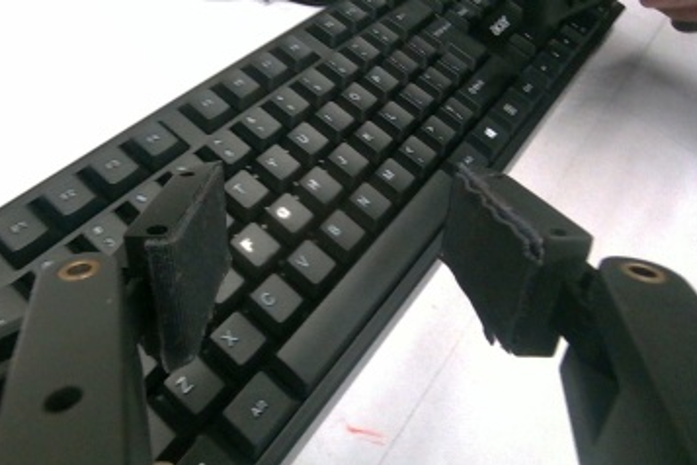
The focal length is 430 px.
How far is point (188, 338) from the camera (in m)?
0.084
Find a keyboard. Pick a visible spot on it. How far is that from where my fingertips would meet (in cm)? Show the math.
Where the fingertips would meet: pixel (327, 215), depth ~ 10.8 cm
Keyboard: pixel (401, 90), depth ~ 21.1 cm
Ahead = object depth - fingertip depth = 21.1 - 10.8 = 10.3 cm
Right of the fingertips ~ 4.1 cm
Down from the fingertips ~ -6.7 cm
Straight-line distance = sqrt(ahead**2 + right**2 + down**2) = sqrt(10.3**2 + 4.1**2 + (-6.7)**2) = 13.0 cm
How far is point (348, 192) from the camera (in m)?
0.176
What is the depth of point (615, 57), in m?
0.294
